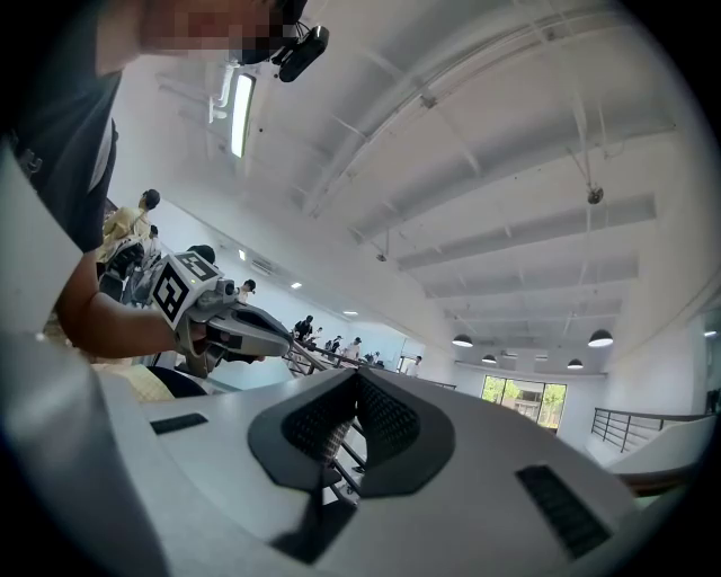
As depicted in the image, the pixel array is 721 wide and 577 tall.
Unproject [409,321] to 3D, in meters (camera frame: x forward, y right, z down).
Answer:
(4.943, 1.425, 1.082)

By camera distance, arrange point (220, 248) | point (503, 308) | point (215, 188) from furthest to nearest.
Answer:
point (220, 248)
point (503, 308)
point (215, 188)

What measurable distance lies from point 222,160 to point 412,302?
19.745 ft

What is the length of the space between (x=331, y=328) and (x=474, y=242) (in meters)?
5.298

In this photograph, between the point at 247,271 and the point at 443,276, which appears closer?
the point at 443,276

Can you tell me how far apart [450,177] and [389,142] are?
3.307 ft

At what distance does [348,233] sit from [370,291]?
60.83 inches

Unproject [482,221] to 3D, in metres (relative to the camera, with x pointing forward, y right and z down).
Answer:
(2.524, 2.126, -1.135)

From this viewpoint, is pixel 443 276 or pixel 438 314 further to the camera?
pixel 438 314

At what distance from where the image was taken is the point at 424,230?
3.289 m

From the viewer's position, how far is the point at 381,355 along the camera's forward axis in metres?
5.816

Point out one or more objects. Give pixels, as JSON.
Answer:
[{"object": "clothing", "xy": [136, 380]}]

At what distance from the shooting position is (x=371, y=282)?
4.354 m

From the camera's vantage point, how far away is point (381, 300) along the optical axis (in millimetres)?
4489

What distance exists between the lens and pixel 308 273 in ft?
11.958

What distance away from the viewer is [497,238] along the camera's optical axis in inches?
104.71

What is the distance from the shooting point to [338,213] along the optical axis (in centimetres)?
366.0

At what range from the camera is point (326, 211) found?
3.690 metres
